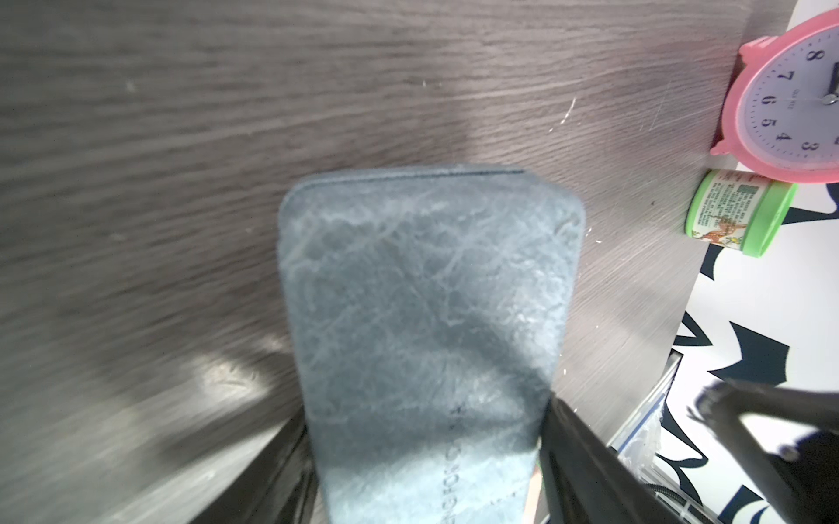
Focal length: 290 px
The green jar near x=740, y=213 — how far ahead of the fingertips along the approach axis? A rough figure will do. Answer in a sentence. Projected onto the approach axis, the distance from the fingertips to the green jar near x=740, y=213 comes to 17 cm.
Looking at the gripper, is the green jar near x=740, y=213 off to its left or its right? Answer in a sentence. To reach the green jar near x=740, y=213, the hand has to go right.
